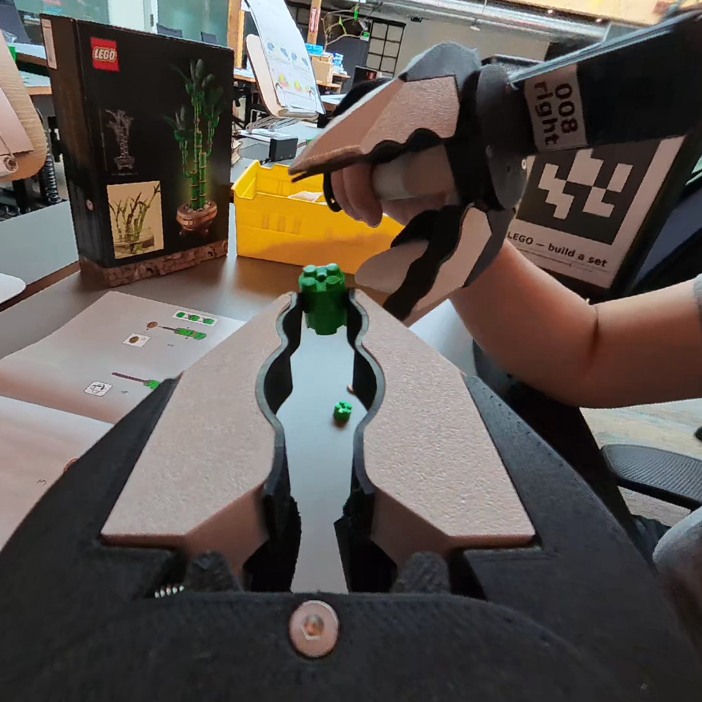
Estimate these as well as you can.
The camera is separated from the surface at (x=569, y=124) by 0.218 m.
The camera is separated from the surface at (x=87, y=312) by 0.436 m.
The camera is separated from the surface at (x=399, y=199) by 0.245 m.
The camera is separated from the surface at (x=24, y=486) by 0.265 m.
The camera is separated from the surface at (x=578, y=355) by 0.423 m.
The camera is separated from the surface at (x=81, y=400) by 0.331 m.
